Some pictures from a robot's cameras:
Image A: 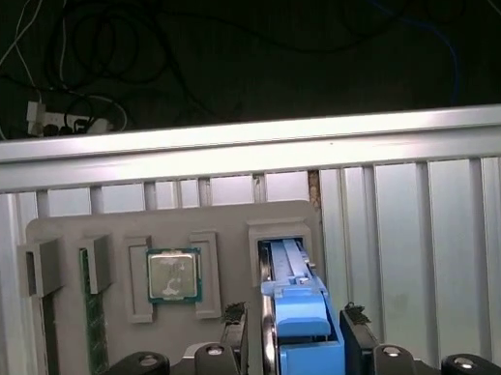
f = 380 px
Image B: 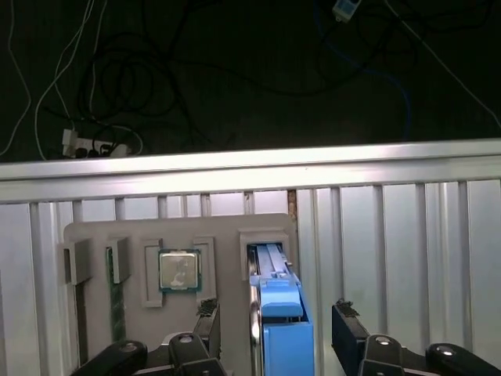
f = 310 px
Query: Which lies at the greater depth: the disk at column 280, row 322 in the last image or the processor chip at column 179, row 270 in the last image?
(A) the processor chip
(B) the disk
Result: (A) the processor chip
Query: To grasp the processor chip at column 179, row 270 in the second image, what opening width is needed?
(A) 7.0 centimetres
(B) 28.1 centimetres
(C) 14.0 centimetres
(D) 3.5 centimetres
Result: (D) 3.5 centimetres
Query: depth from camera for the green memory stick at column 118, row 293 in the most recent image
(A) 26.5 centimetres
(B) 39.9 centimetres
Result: (A) 26.5 centimetres
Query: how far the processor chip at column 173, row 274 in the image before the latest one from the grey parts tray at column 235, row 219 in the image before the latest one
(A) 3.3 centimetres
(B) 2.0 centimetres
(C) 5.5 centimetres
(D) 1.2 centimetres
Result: (C) 5.5 centimetres
